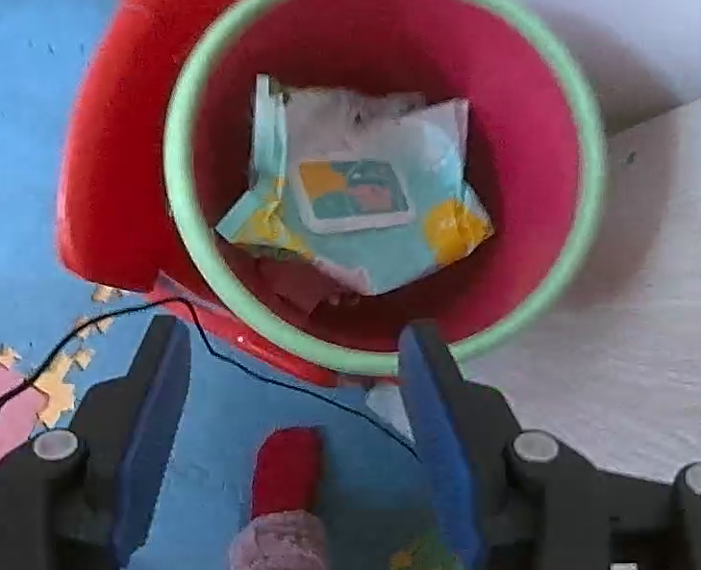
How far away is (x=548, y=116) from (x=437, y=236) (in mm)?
116

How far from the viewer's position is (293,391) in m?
0.81

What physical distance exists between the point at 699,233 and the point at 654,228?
0.05 meters

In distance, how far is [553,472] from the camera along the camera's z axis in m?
0.08

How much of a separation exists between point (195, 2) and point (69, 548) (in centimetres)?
31.9

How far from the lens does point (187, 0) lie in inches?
12.01

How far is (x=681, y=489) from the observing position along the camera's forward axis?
2.89 inches

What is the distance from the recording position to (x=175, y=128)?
29.7 centimetres

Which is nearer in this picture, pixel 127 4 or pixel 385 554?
pixel 127 4

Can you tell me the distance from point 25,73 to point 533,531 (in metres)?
0.86

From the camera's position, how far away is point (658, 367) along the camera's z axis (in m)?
0.35

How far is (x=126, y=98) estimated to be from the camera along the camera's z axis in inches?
11.84

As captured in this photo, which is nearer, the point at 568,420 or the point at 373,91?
the point at 568,420

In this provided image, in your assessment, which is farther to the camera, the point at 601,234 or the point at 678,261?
the point at 601,234

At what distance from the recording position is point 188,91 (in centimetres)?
30.0

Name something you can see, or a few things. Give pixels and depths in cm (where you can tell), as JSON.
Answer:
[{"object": "thin black cable", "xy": [56, 349]}, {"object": "trash bin", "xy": [556, 279], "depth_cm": 32.0}, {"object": "crumpled wet-wipe packet", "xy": [363, 189], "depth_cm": 40.2}]

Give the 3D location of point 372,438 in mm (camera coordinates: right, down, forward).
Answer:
(34, 223, 837)

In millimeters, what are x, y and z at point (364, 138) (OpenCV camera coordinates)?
(11, -105, 416)
